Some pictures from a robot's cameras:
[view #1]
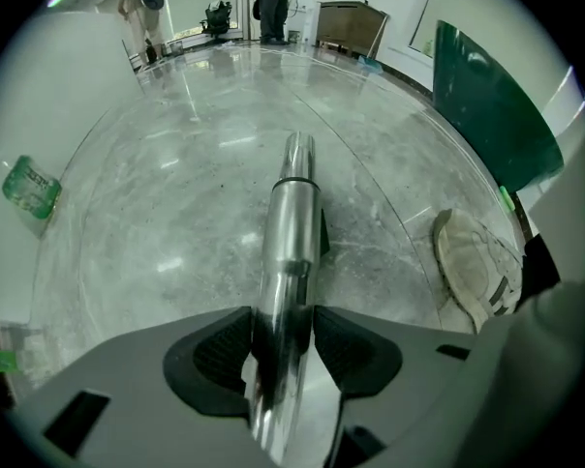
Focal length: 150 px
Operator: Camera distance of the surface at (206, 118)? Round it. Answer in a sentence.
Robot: Its depth is about 18 cm.
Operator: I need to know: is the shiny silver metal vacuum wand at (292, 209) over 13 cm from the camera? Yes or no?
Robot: no
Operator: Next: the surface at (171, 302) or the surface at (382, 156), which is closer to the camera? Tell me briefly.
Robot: Closer: the surface at (171, 302)
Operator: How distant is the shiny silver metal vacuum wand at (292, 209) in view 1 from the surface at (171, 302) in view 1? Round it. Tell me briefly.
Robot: Straight line: 12 cm.
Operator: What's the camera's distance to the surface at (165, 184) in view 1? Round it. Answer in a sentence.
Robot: It's about 13 cm away.
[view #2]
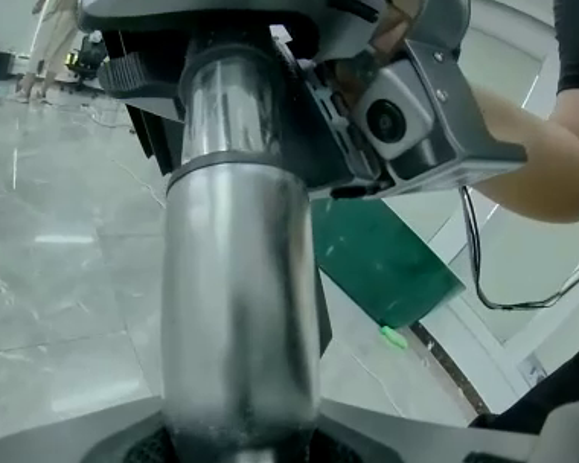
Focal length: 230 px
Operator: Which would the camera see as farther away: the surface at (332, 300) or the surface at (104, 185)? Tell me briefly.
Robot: Farther: the surface at (332, 300)
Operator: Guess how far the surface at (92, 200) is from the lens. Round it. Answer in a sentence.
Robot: That's 76 cm.
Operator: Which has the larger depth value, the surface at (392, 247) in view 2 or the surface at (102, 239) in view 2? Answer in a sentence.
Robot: It would be the surface at (392, 247) in view 2.
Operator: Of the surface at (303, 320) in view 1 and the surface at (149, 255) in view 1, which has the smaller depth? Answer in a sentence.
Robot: The surface at (303, 320) in view 1 is closer.
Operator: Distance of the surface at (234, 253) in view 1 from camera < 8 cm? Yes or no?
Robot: no
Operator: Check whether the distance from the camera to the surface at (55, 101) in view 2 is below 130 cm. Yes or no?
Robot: no
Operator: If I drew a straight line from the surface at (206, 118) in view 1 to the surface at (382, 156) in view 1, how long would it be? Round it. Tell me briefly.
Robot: Approximately 29 cm.
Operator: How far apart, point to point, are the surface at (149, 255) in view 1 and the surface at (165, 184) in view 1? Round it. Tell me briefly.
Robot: 8 cm
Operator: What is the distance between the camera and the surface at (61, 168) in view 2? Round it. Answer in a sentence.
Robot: The depth is 81 cm.
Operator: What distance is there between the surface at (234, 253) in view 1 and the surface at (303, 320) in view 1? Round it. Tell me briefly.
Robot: Best guess: 7 cm.
